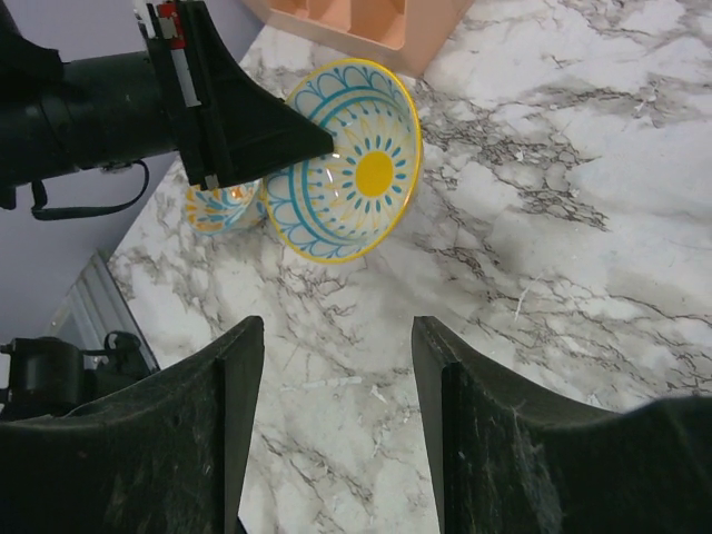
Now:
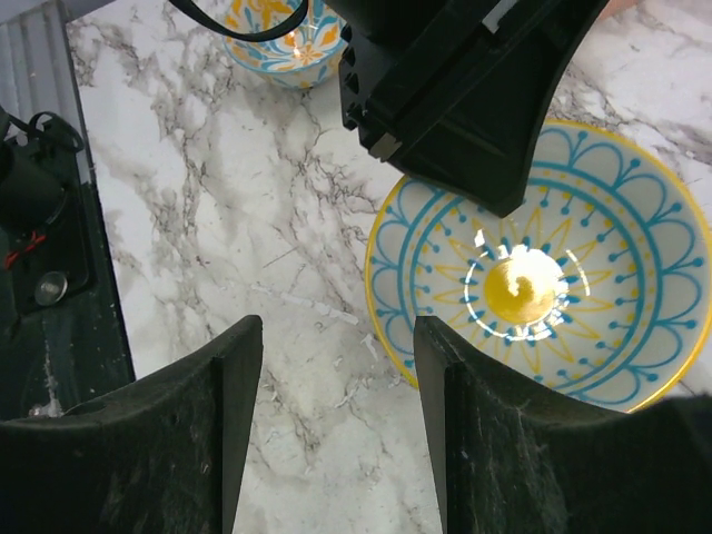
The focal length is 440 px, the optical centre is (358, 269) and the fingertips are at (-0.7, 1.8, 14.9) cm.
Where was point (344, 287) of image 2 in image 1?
[342, 357]
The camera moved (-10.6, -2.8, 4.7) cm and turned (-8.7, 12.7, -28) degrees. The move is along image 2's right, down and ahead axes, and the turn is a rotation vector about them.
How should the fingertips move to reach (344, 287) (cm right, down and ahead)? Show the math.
Match in image 1: (342, 357)
Lens distortion: small
Without the rotation = (342, 357) rotated by (8.7, -12.7, 28) degrees = (222, 252)
Parallax in x = 222 - 344 = -122 px
Pixels from centre = 222 - 358 = -136 px
Depth = (focal length * move right - pixels from centre * move ahead) / parallax = (440 * (-10.6) - (-136) * 4.7) / (-122) = (-4664 - (-639.2)) / (-122) = -4024.8 / (-122) = 33.0 cm
Right of the camera = (x - centre x) * depth / focal length = (344 - 358) * 33.0 / 440 = -1.1 cm
Down from the camera = (y - centre y) * depth / focal length = (287 - 269) * 33.0 / 440 = 1.4 cm
From the fingertips = (right, down, depth) - fingertips = (-1.1, 1.4, 33.0) - (-0.7, 1.8, 14.9) = (-0.4, -0.4, 18.1) cm
If I closed now, would that point be between the fingertips? no
